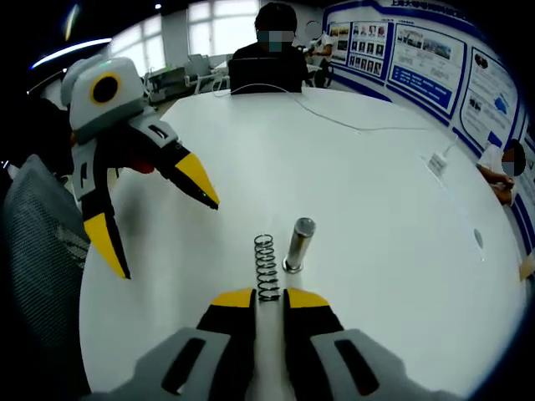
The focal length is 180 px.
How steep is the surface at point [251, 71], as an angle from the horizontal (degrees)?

78 degrees

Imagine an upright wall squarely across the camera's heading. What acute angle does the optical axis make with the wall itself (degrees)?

41 degrees

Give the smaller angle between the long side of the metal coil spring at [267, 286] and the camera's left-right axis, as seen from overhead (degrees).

85 degrees

